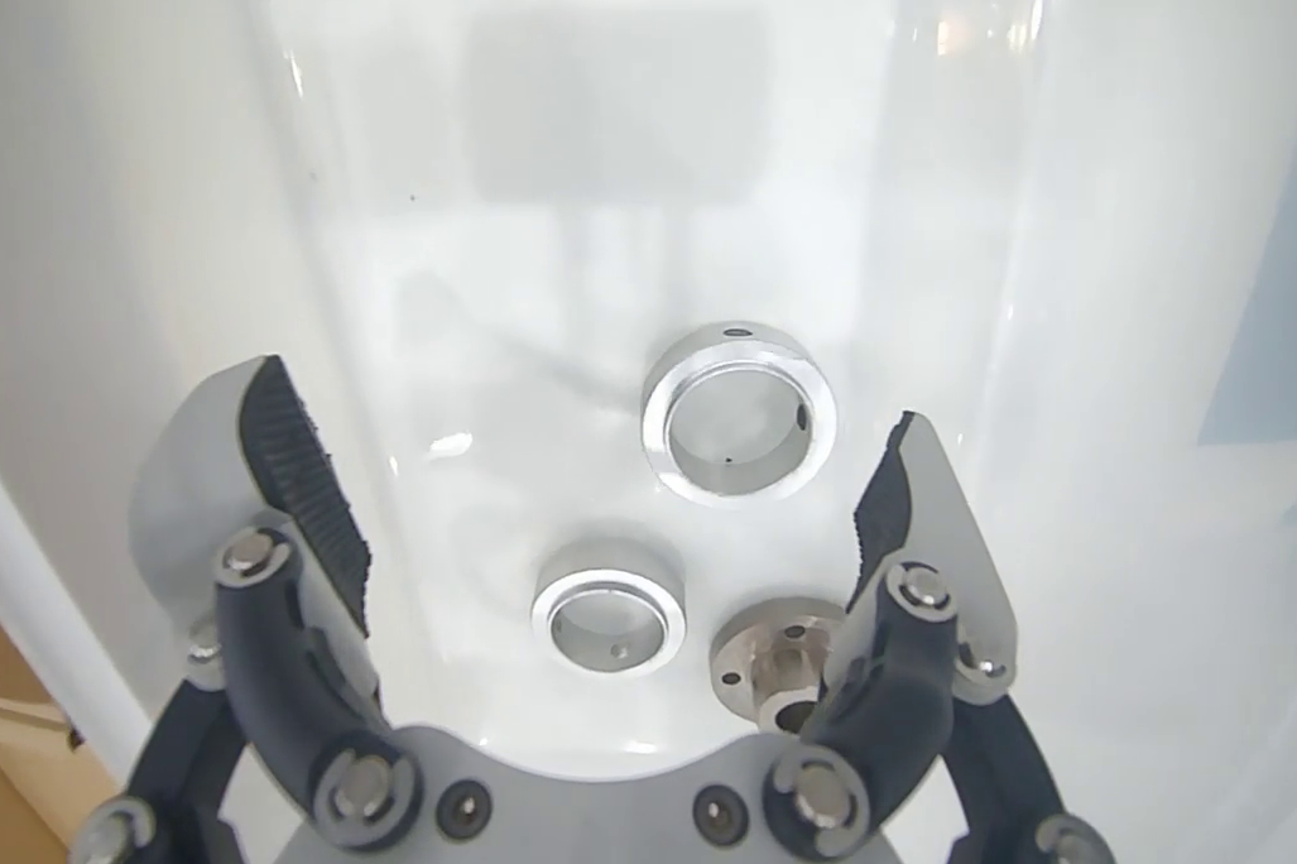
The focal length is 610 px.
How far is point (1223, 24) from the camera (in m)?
0.118
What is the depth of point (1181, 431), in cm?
16.0
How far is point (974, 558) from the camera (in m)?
0.090
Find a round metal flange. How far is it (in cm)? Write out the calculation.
Pixel: (738, 411)
Endpoints: (642, 413), (835, 413)
Size in pixels = 835 - 642 = 193 px
Physical size ≈ 4.8 cm
Distance from the camera = focal length · physical size / size in pixels = 610 · 4.8 / 193 = 15.2 cm
